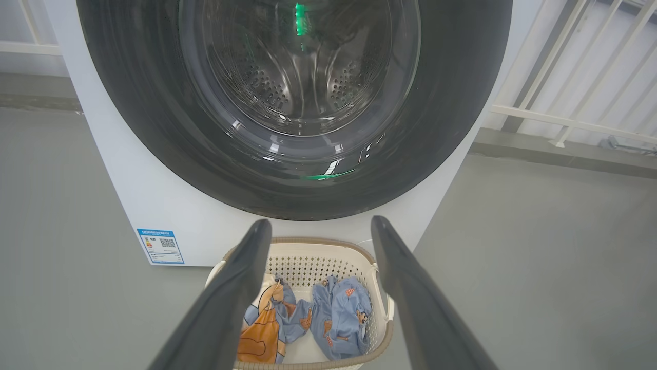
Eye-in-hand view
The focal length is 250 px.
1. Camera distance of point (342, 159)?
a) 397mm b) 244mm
a
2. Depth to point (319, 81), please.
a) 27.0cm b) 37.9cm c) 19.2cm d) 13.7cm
b
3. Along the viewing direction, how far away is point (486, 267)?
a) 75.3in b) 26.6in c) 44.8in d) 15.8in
b
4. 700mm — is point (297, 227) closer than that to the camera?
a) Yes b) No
a
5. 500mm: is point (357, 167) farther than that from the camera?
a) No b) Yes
a
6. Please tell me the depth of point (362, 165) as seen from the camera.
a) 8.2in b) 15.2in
b
